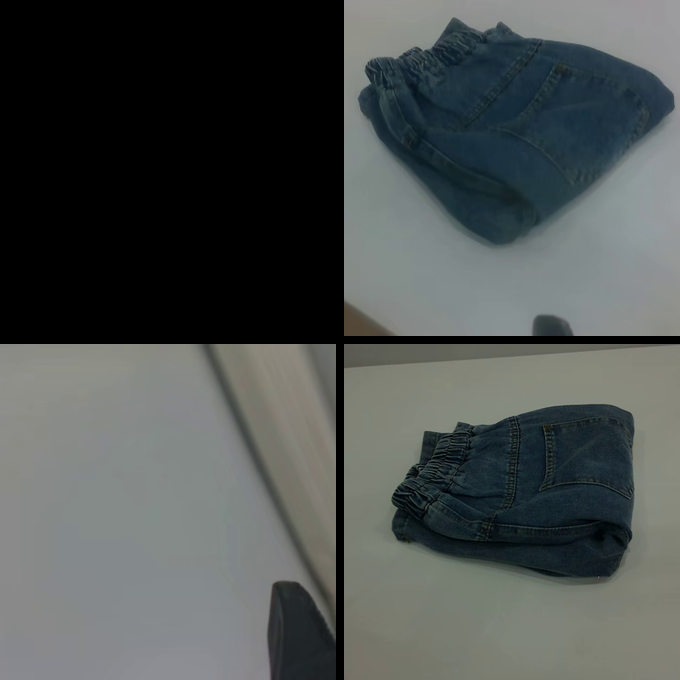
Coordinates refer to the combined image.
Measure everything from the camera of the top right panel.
**Before I do anything, I need to know how wide the pants at column 530, row 129 is. [cm] Answer in JSON.**
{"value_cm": 21.9}

